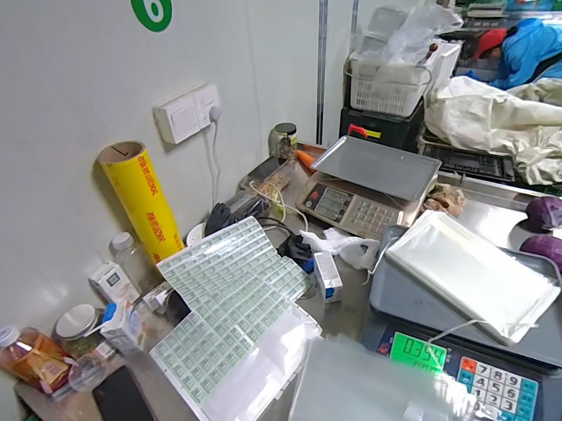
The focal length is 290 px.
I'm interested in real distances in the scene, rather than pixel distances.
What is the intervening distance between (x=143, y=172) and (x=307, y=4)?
939mm

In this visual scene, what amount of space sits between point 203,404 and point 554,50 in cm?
291.9

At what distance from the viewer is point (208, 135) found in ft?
2.72

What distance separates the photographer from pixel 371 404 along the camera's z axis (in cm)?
51.9

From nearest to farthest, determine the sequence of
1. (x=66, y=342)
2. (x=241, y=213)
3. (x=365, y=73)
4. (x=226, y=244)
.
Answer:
(x=66, y=342) → (x=226, y=244) → (x=241, y=213) → (x=365, y=73)

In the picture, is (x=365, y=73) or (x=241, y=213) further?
(x=365, y=73)

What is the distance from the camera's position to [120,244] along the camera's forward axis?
2.125ft

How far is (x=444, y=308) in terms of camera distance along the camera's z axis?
562 mm

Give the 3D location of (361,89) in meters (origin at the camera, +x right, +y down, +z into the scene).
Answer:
(0.444, -0.669, 1.624)

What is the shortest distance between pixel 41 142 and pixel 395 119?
160.0 cm

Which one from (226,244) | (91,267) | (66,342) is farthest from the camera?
(226,244)

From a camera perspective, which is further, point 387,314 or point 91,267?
point 91,267

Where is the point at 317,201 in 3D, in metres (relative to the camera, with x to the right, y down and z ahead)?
(0.114, -0.028, 0.918)

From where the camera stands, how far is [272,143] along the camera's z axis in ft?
3.79

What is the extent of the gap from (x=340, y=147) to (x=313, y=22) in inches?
21.74

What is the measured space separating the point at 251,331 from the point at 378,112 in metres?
1.45

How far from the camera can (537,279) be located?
568 mm

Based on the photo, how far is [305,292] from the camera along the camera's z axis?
730 mm

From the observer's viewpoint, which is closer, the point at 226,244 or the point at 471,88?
the point at 226,244

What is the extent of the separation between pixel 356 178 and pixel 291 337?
536 millimetres

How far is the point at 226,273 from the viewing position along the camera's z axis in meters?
0.72

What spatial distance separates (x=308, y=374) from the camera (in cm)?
56.3

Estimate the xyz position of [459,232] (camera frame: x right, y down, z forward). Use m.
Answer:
(0.393, 0.049, 0.648)
